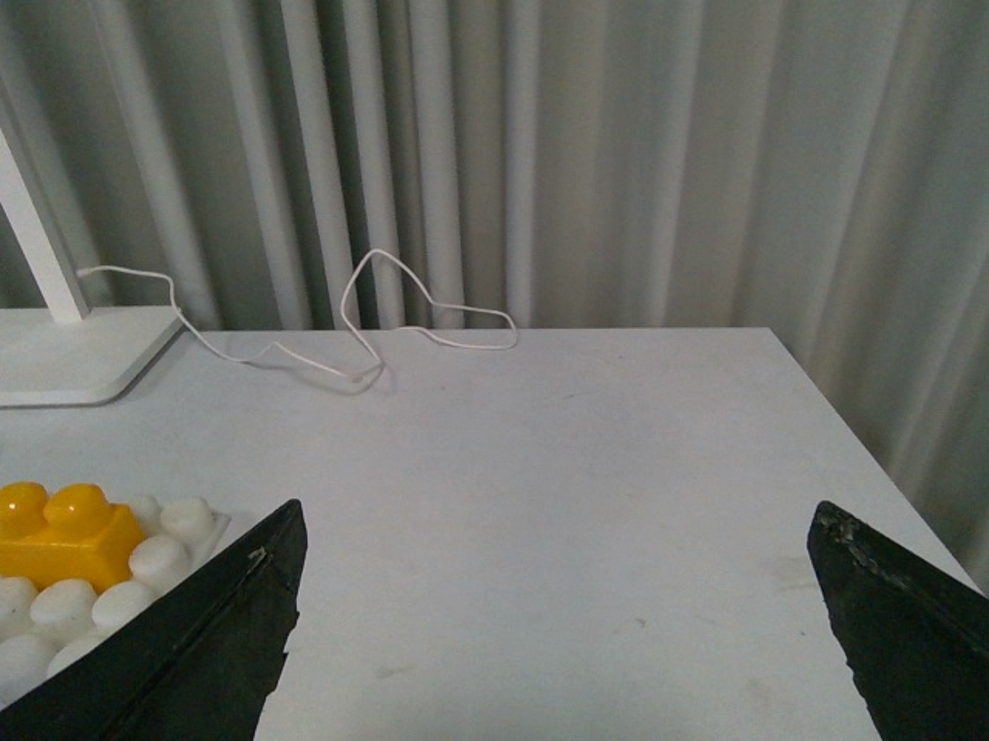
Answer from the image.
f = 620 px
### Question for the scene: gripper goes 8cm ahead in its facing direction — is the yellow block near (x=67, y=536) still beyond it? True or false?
true

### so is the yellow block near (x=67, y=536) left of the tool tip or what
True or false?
true

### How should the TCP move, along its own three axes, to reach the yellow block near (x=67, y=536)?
left 21.7cm / down 14.6cm / forward 14.2cm

